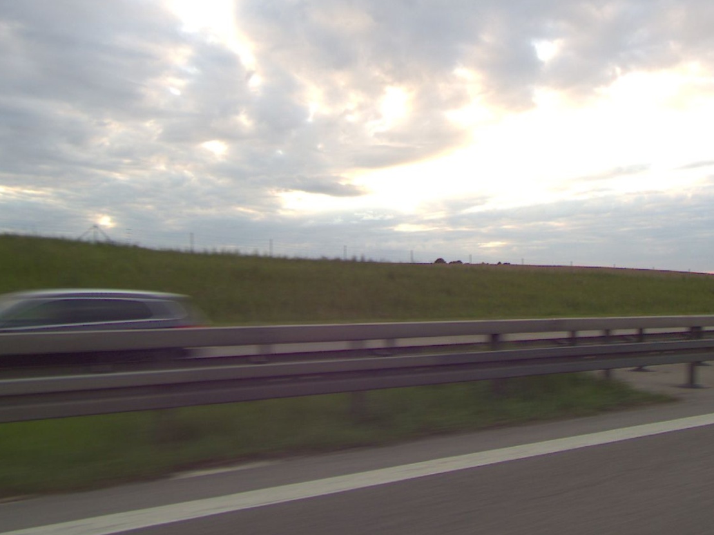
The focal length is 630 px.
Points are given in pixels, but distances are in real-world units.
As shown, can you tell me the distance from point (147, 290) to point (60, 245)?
735cm

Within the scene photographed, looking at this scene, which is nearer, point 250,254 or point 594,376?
point 594,376

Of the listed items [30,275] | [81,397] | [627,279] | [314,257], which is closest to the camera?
[81,397]

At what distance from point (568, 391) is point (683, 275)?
55864 mm

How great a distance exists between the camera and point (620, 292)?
41.2m

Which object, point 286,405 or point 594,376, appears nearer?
point 286,405

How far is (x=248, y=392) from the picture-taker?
5750 millimetres

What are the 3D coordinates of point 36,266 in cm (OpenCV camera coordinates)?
(-1261, -2, 2526)

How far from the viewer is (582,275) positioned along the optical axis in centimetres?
4789

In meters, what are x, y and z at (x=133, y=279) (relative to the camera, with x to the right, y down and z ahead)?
(-9.25, 0.47, 26.43)

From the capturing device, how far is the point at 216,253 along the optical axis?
115ft

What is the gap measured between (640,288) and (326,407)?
44390 mm

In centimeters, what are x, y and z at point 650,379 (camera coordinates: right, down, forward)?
(520, 191, 1111)

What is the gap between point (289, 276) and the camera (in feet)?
101

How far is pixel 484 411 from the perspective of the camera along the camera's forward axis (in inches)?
281

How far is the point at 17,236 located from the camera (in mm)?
30569

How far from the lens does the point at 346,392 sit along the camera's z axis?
6.21 m

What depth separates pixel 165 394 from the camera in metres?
5.38

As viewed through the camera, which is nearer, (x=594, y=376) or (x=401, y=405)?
(x=401, y=405)

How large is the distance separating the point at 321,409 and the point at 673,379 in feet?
24.1

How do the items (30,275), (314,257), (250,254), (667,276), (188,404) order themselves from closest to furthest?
(188,404), (30,275), (250,254), (314,257), (667,276)

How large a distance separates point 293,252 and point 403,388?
105 ft

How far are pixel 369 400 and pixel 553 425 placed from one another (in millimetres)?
1994
